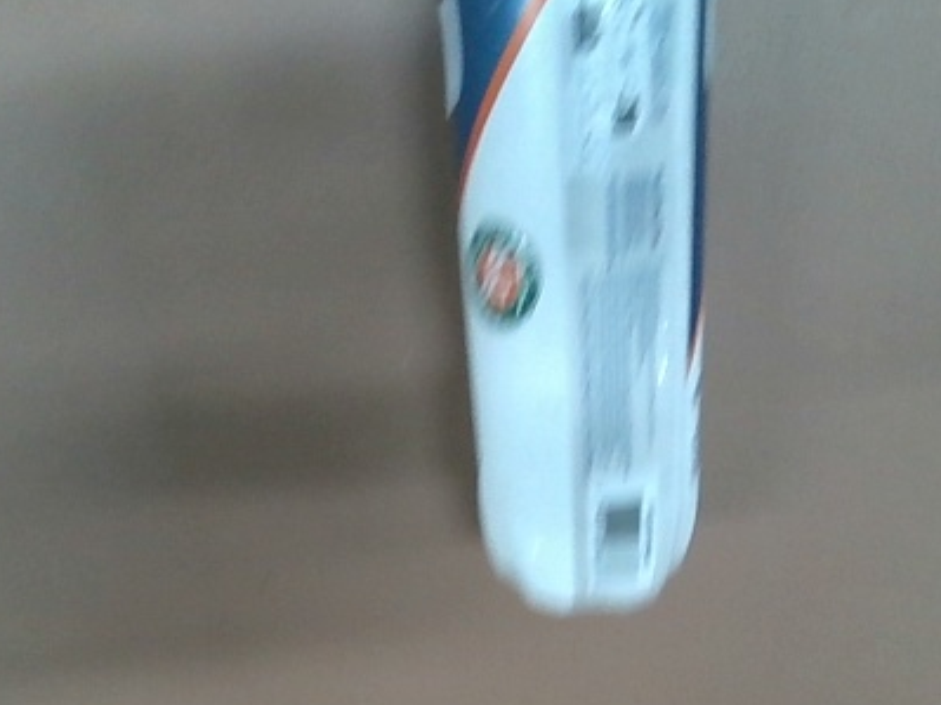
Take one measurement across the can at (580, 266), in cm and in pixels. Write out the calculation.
Physical size ≈ 6.9 cm
Edge pixels: (461, 266), (699, 266)
Size in the image = 699 - 461 = 238 px
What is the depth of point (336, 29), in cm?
28.8
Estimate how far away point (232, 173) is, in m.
0.310
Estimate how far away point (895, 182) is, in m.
0.302
